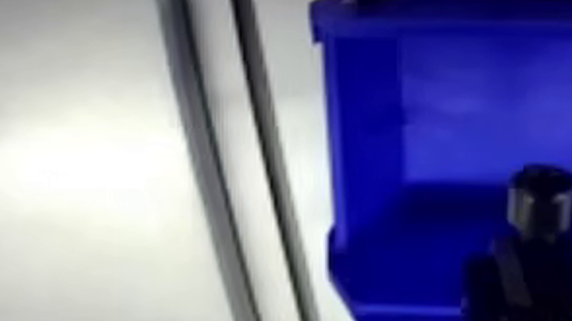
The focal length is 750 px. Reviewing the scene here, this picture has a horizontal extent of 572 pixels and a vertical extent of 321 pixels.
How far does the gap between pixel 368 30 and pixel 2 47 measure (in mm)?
175

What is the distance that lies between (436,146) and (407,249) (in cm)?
4.4

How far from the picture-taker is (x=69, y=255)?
340 millimetres

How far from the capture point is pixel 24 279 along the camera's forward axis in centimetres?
35.1

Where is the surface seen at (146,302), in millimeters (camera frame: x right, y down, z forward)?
(-65, 65, 338)

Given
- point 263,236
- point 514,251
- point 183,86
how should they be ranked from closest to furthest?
point 514,251 < point 183,86 < point 263,236

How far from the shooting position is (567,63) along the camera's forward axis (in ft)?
0.863

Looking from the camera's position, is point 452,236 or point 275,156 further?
point 275,156

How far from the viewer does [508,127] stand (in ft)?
0.911

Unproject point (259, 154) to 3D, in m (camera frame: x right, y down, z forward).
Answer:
(-0.011, -0.002, 0.311)

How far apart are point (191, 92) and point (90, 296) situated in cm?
11.5

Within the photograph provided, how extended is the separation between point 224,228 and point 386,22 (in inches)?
5.35

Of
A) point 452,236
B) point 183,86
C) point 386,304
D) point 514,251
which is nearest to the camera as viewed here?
point 514,251

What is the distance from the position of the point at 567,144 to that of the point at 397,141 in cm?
6.6

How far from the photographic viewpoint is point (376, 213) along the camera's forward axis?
0.938ft

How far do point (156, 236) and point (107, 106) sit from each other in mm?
61

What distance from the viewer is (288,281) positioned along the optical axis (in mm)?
328

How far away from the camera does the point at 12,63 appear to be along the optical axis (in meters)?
0.312

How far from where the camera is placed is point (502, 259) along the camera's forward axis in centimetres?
15.7

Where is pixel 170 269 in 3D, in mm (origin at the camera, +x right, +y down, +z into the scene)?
(-52, 48, 329)

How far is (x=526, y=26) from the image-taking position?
20.9 centimetres

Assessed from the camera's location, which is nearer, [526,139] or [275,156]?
[526,139]
